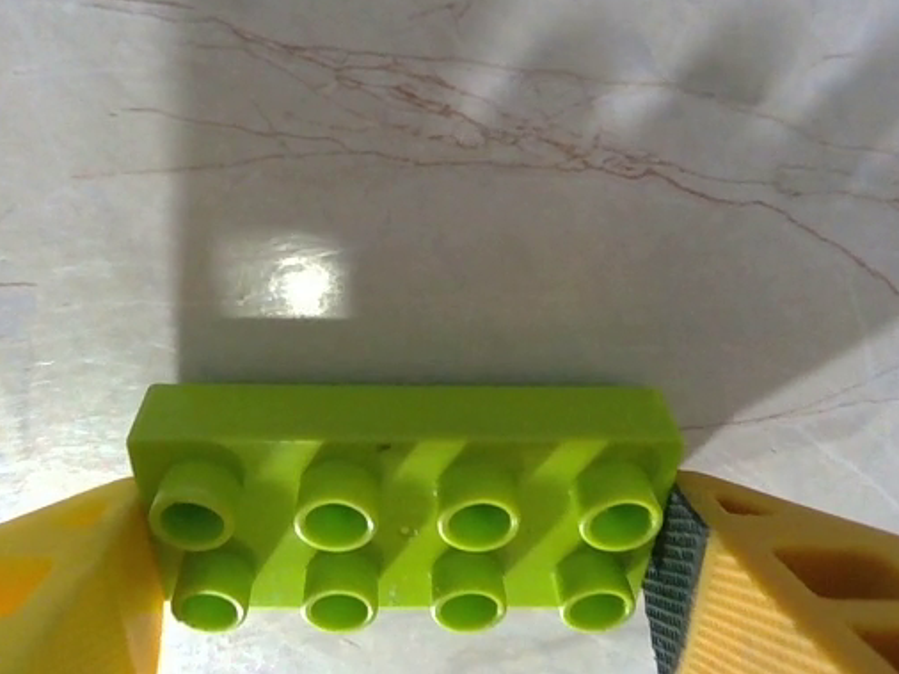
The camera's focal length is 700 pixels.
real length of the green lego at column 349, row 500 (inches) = 2.3
